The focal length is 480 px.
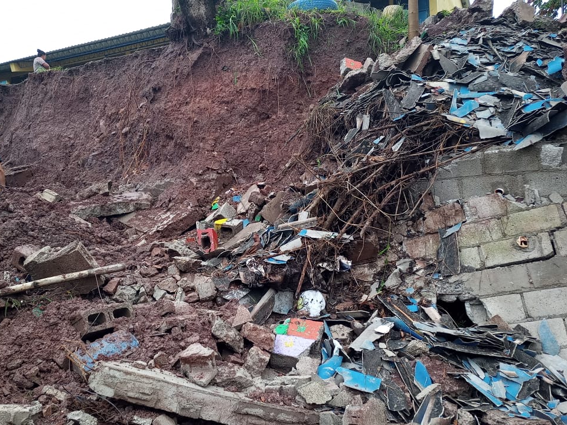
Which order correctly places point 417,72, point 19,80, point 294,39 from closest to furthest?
point 417,72
point 294,39
point 19,80

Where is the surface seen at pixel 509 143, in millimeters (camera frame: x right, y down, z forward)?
(2160, -660, 4725)

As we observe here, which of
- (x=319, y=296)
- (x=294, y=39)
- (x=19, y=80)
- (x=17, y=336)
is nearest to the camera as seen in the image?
(x=17, y=336)

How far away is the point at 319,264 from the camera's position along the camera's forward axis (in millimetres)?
4626

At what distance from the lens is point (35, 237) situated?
529 centimetres

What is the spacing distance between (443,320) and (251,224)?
7.88 ft

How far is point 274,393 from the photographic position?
3.35 meters

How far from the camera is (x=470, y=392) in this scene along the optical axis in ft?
12.3

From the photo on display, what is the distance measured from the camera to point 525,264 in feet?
14.5

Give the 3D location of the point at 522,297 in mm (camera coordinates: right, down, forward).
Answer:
(2107, 749, 4362)

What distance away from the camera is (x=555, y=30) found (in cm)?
714

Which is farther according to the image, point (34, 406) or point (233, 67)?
point (233, 67)

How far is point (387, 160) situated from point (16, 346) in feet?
12.2

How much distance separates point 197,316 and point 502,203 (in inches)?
117

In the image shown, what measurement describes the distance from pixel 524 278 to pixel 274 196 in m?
2.92

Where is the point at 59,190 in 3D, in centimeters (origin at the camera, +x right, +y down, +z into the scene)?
(-379, -36, 793)

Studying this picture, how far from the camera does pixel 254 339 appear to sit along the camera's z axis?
3930mm

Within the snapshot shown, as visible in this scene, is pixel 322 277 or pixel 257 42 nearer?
pixel 322 277

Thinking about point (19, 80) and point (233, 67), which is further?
point (19, 80)

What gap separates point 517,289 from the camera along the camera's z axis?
4.38 metres

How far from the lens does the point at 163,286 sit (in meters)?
4.72

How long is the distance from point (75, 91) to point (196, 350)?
902 cm

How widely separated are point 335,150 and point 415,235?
1550 millimetres
